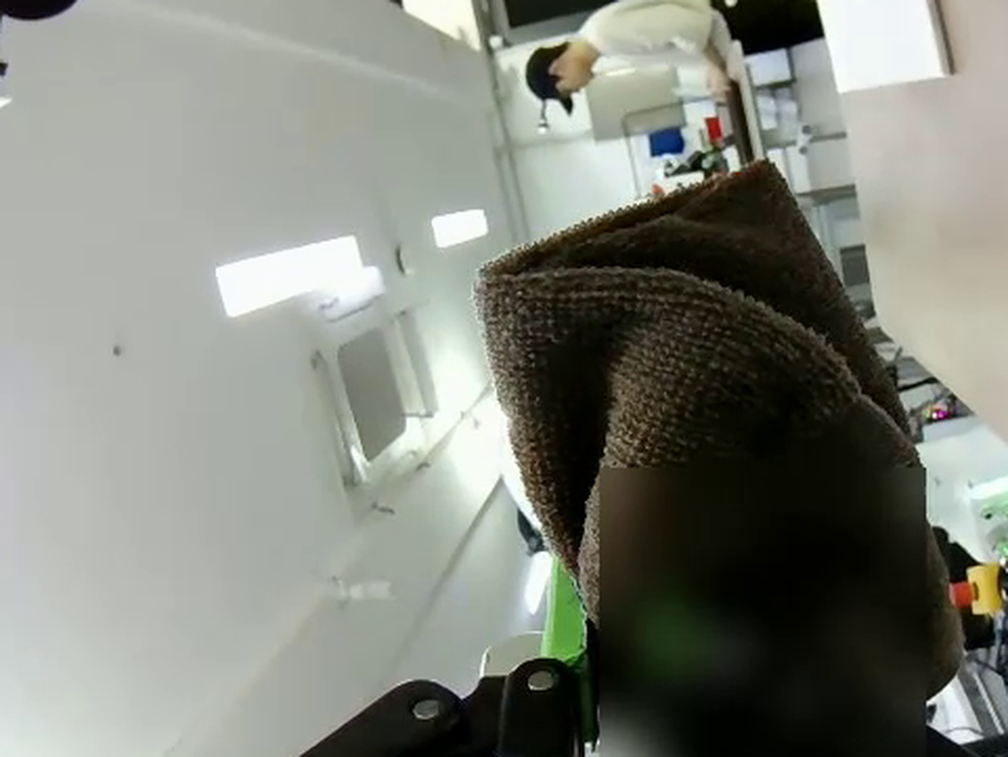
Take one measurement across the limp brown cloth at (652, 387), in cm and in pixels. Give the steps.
Physical size ≈ 6.4 cm
Edges: (516, 453), (844, 296)
Apparent size = √((844 − 516)² + (453 − 296)²) = 364 px
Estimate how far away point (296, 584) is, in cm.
243.1
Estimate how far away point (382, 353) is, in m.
3.335
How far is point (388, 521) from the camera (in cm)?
313.5
